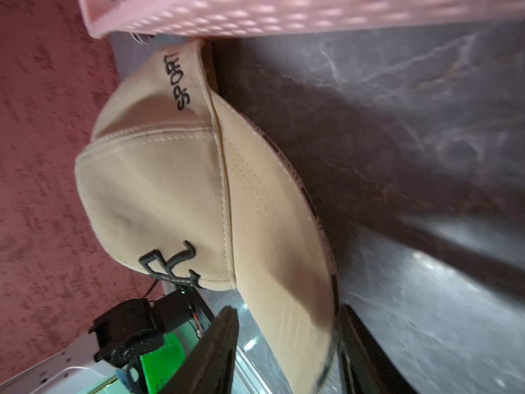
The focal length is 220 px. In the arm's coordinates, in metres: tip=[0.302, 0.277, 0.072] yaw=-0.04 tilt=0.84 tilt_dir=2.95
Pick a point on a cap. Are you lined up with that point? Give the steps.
Cap: at (193, 194)
Spot straight below the gripper: (357, 259)
Offset right in the image ≈ -0.093 m
Offset up in the image ≈ 0.026 m
Image right, in the arm's axes = (cos(yaw), sin(yaw)) = (cos(-0.04), sin(-0.04)) = (0.999, -0.040)
Image up, in the arm's axes = (-sin(yaw), cos(yaw)) = (0.040, 0.999)
Move = offset right × image right + offset up × image up = -0.093 × (0.999, -0.040) + 0.026 × (0.040, 0.999) = (-0.092, 0.030) m
Goal = tip + move = (0.302, 0.277) + (-0.092, 0.030) = (0.210, 0.307) m
Distance to move = √((-0.092)² + 0.030²) = 0.097 m
Lined up (within 0.02 m)? 0.097 ≥ 0.02, so no
